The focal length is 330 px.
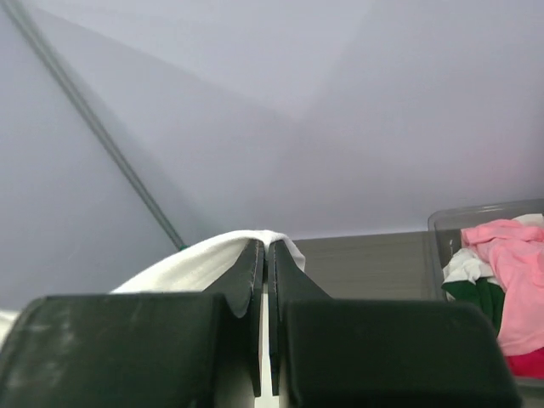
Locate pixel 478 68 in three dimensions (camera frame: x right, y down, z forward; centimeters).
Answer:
(41.2, -27.1, 66.0)

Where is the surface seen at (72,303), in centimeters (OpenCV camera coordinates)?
(-2.1, 1.0, 3.4)

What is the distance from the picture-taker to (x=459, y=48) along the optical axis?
64.9 cm

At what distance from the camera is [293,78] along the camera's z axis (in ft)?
2.562

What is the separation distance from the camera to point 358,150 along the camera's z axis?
2.801 feet

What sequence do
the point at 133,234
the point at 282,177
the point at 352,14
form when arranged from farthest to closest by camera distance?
the point at 133,234
the point at 282,177
the point at 352,14

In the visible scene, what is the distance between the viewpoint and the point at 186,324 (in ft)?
0.108

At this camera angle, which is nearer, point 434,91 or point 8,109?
point 434,91

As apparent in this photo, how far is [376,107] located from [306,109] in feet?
0.549

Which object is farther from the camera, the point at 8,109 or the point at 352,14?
the point at 8,109

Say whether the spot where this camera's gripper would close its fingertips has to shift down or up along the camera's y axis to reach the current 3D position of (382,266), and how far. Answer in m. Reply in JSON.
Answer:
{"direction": "down", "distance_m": 0.146}

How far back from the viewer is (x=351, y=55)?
0.713m

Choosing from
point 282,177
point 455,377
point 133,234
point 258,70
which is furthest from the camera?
point 133,234

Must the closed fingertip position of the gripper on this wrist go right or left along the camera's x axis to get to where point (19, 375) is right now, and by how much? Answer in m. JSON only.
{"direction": "left", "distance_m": 0.020}

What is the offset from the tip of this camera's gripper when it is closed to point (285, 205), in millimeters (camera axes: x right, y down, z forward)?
(40, -13, 893)

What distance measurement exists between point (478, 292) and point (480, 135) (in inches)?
14.18

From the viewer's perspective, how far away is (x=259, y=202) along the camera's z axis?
3.502 ft

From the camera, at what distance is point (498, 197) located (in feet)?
2.710

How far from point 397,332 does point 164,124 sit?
1.029 meters

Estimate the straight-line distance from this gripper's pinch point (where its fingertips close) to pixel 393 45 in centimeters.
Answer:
67.8

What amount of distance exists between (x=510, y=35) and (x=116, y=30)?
0.871 m

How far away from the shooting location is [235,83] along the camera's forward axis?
32.74 inches

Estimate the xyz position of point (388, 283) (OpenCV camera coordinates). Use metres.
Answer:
(0.285, 0.197, 0.818)

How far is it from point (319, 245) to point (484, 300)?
1.624 ft

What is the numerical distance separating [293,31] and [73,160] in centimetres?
72.4

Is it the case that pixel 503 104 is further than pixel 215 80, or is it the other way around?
pixel 215 80

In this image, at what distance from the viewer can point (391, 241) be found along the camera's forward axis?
0.922m
